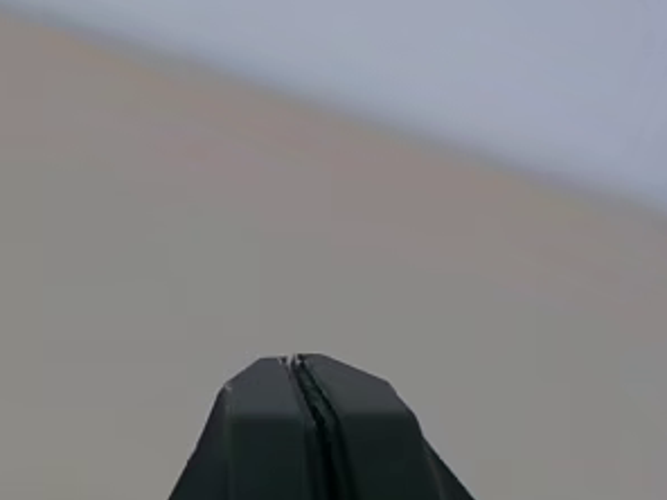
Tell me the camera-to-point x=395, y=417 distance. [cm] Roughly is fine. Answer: 8 centimeters
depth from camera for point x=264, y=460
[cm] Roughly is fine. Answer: 7 centimeters
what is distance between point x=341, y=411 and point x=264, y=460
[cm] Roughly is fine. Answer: 1 centimeter
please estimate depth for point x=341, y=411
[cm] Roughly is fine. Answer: 8 centimeters
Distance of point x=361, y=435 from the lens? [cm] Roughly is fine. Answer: 7 centimeters
